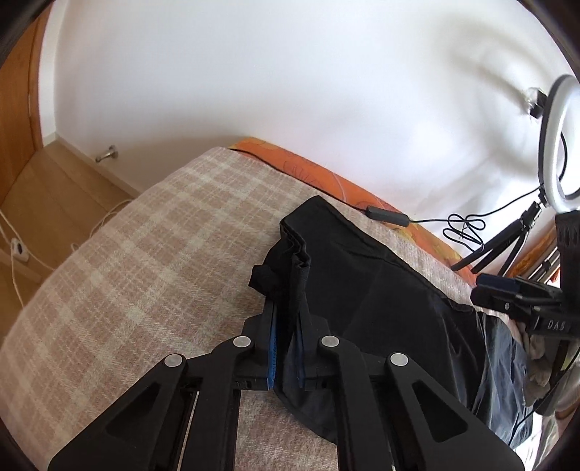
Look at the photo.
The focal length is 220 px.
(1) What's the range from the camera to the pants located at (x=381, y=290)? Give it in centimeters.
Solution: 20 cm
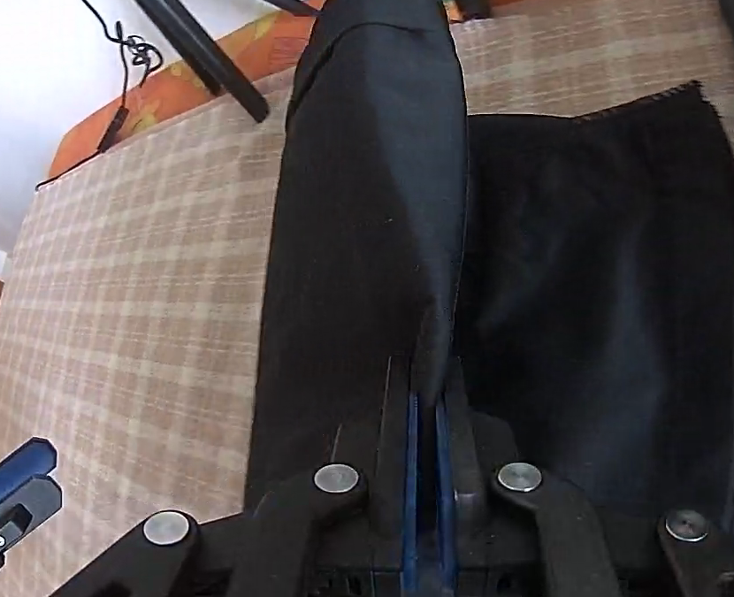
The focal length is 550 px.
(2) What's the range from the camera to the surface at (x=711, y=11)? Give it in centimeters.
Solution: 19 cm
